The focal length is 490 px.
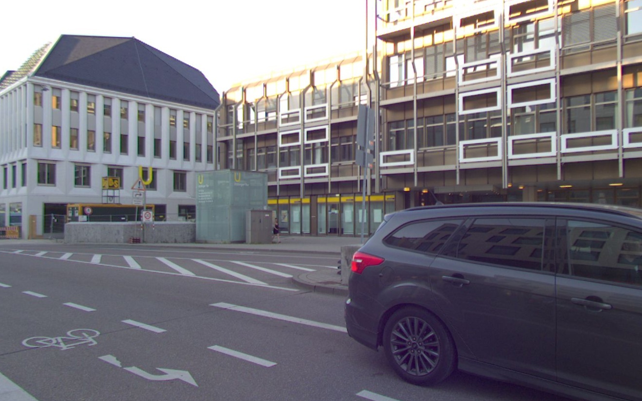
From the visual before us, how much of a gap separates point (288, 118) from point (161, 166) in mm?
14780

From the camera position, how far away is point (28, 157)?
134 feet

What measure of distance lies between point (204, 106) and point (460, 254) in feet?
174

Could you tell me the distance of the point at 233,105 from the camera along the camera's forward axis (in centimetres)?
4254

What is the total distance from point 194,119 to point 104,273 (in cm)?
4268

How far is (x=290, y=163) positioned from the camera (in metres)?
38.6

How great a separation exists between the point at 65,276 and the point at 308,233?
26593mm

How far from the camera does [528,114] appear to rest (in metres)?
24.8

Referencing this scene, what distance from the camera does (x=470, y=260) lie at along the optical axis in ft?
12.3

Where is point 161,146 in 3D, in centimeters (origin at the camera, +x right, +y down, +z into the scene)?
(-1615, -529, 4980)

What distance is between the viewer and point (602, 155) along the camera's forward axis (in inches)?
848

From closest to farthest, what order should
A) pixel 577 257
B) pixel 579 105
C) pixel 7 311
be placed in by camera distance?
pixel 577 257 < pixel 7 311 < pixel 579 105

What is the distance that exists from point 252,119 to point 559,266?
3971 cm

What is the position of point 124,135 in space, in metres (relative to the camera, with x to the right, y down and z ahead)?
(-18.77, -6.03, 47.00)

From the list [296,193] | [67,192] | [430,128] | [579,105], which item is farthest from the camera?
[67,192]

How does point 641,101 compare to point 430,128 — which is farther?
point 430,128

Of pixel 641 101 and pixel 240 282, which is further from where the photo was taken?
pixel 641 101

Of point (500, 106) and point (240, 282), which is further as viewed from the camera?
point (500, 106)

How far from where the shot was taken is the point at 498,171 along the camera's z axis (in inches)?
1001

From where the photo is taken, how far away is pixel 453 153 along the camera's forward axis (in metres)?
27.0

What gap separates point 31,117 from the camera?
4100 cm

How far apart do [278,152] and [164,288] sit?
2863 cm

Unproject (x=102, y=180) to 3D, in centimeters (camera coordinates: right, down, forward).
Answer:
(-1784, -157, 4020)
